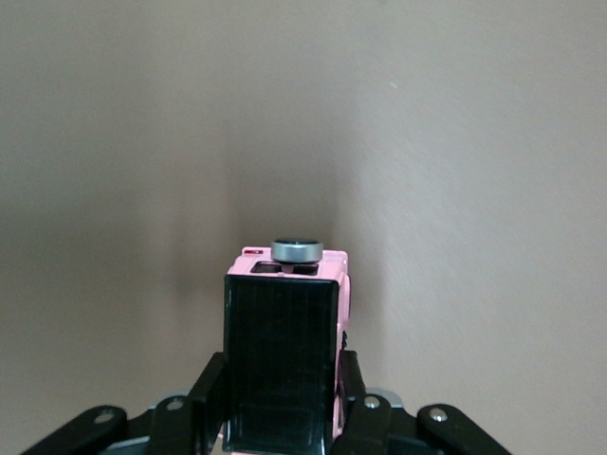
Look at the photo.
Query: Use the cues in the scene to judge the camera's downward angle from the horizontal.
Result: 84°
